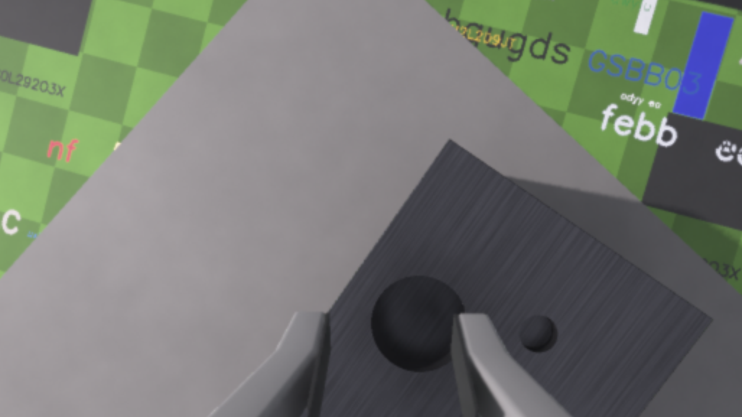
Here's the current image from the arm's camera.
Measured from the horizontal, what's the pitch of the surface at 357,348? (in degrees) 0 degrees
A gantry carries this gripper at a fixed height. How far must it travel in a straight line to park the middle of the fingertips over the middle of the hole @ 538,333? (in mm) 56mm
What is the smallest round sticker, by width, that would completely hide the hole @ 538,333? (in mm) 16mm
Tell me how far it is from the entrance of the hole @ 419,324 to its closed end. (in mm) 21mm
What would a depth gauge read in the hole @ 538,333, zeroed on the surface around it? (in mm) 11mm
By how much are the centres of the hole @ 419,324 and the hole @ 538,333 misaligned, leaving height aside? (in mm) 49mm
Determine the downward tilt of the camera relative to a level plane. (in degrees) 82 degrees
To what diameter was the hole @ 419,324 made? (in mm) 41mm
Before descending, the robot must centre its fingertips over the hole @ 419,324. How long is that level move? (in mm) 12mm
